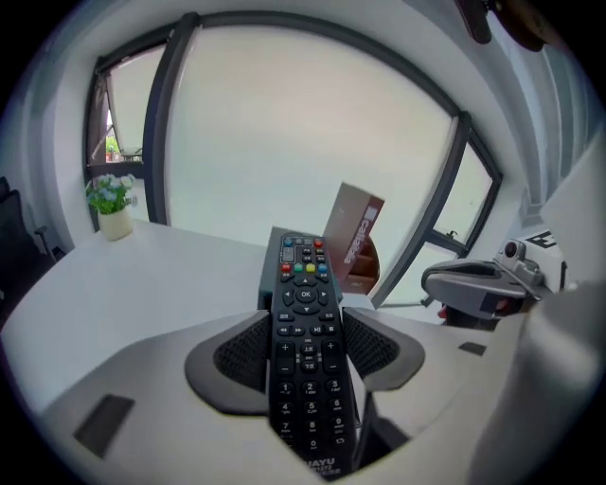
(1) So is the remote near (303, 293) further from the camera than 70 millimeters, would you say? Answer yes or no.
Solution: Yes
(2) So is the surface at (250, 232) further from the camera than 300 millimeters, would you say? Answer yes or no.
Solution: Yes
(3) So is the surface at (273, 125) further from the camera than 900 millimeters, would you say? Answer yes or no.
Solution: No
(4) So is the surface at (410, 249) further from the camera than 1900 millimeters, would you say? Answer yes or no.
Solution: No
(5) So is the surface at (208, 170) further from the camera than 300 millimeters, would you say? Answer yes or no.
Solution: Yes
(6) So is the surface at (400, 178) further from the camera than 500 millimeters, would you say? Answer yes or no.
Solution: Yes
